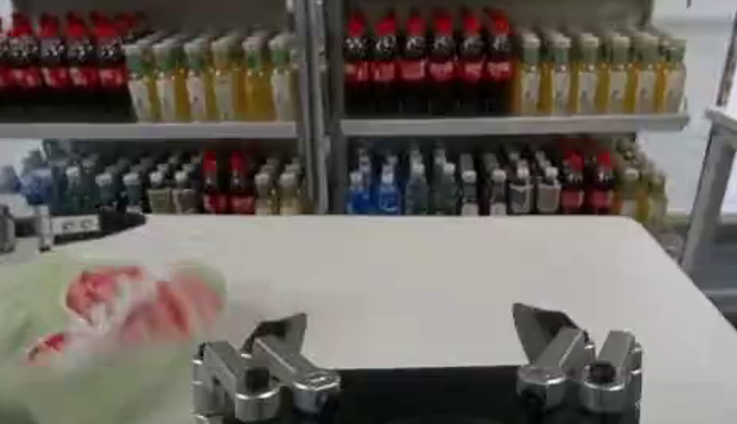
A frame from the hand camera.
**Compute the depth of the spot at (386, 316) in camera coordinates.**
0.48 metres

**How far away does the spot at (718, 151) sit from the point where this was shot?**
1.15 metres

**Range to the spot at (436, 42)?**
1.30 metres

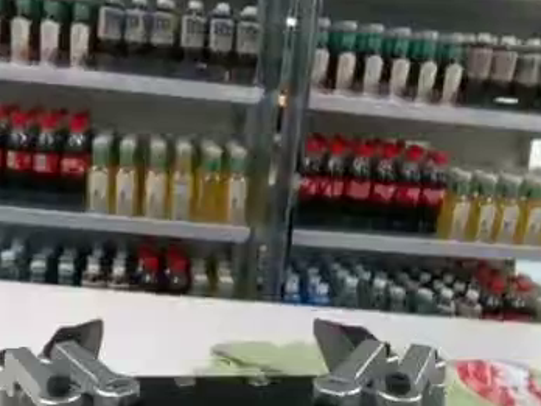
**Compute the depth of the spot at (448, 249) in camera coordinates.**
1.51 metres

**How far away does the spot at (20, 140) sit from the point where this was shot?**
1.22 metres

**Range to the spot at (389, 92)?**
1.47 metres

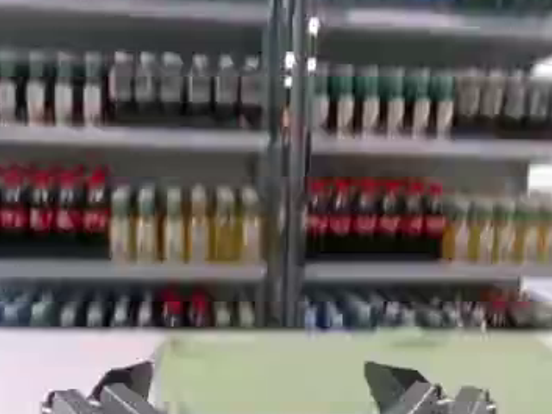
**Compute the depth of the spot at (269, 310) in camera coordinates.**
1.43 metres

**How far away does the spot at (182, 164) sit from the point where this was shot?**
1.68 metres

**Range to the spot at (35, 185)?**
1.35 metres

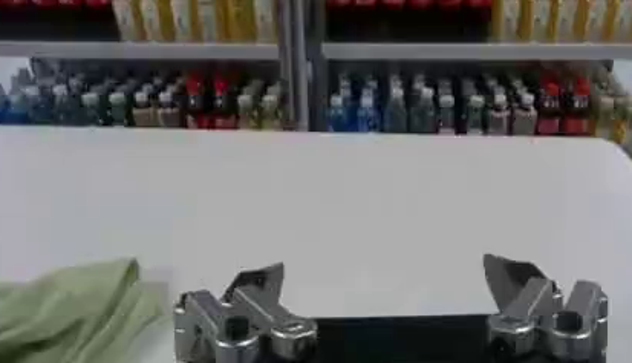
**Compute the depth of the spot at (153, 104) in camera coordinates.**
1.49 metres

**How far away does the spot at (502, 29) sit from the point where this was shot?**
1.25 metres

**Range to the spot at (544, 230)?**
0.45 metres

